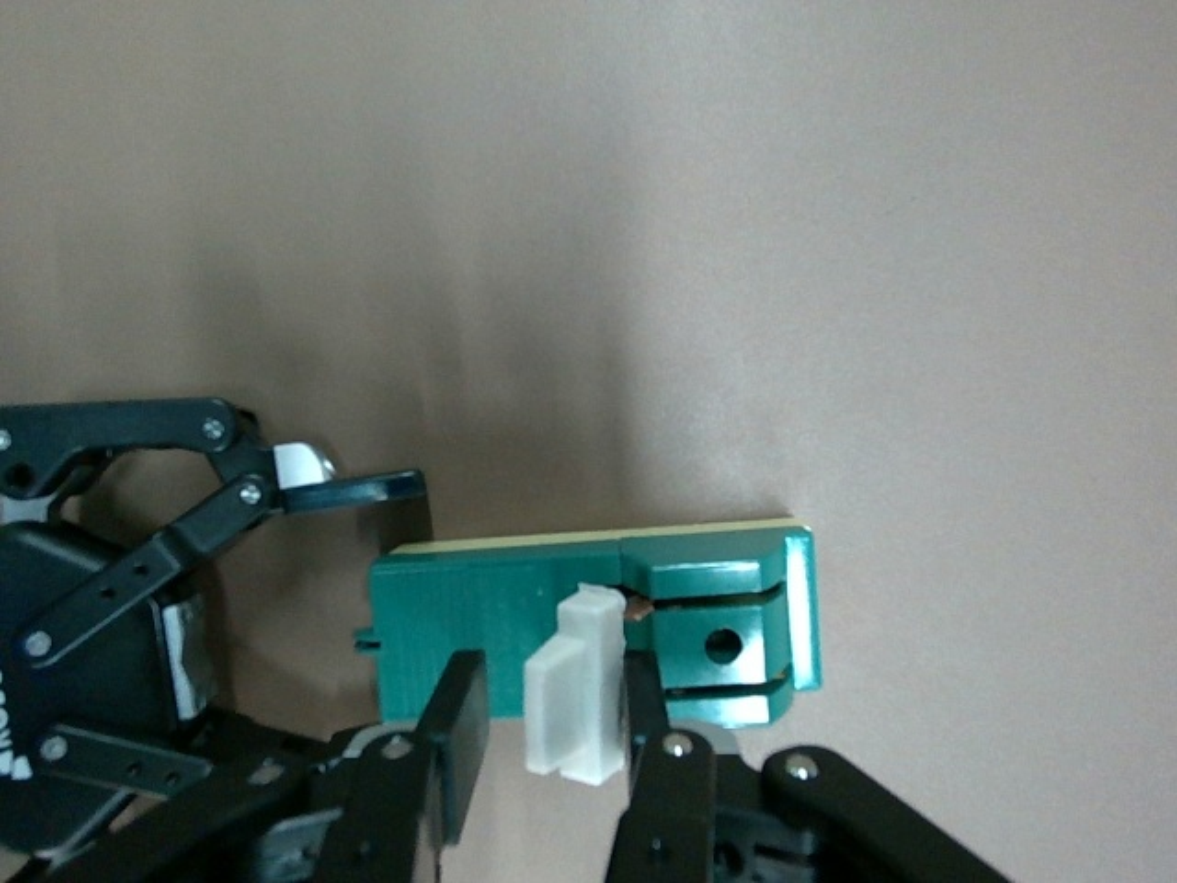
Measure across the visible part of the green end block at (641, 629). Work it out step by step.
Physical size ≈ 12.0 cm
Opposite edges: (359, 648), (814, 619)
Apparent size = √((814 − 359)² + (648 − 619)²) = 456 px
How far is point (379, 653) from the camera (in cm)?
18.6
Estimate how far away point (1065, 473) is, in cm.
21.1
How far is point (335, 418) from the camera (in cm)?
21.8
